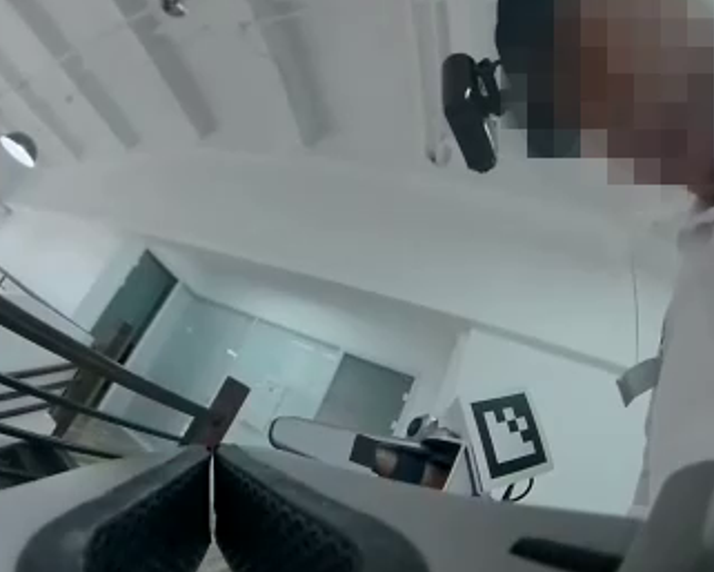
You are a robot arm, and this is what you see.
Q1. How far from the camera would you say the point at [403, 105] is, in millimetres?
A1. 2654 millimetres.

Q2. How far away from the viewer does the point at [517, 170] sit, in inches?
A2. 107.8 inches.

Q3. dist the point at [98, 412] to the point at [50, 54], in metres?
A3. 4.509 metres.

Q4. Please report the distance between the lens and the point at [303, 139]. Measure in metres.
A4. 3.083 metres.

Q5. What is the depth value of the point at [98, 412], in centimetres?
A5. 110.4 centimetres.

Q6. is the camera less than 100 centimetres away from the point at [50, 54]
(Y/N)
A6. N.

